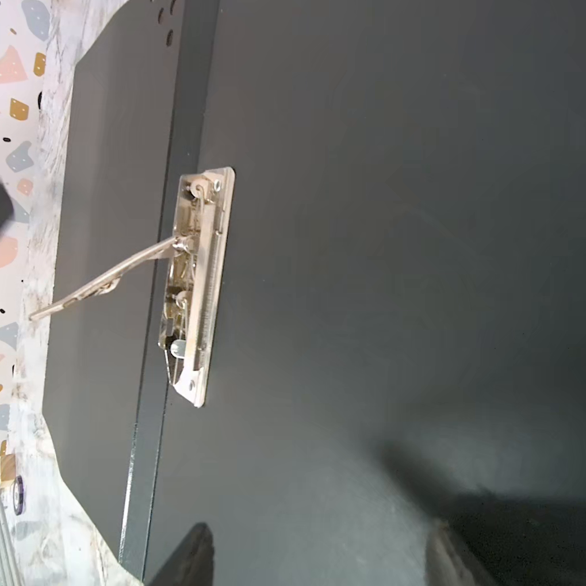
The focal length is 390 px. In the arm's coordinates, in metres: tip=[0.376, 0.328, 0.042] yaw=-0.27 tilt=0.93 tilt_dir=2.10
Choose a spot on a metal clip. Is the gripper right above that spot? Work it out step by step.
Metal clip: at (200, 279)
Going straight down, the gripper lands at: (371, 517)
Gap right in the picture ≈ -0.088 m
Gap up in the picture ≈ 0.078 m
Picture right, in the arm's axes = (cos(yaw), sin(yaw)) = (cos(-0.27), sin(-0.27)) = (0.964, -0.267)
Picture up, in the arm's axes = (-sin(yaw), cos(yaw)) = (0.267, 0.964)
Move = gap right * picture right + gap up * picture up = -0.088 * (0.964, -0.267) + 0.078 * (0.267, 0.964) = (-0.064, 0.099) m
New position = tip + move = (0.376, 0.328) + (-0.064, 0.099) = (0.312, 0.427) m
Length of the move = sqrt((-0.064)^2 + 0.099^2) = 0.118 m
Lined up (within 0.02 m)? 0.118 >= 0.02, so no
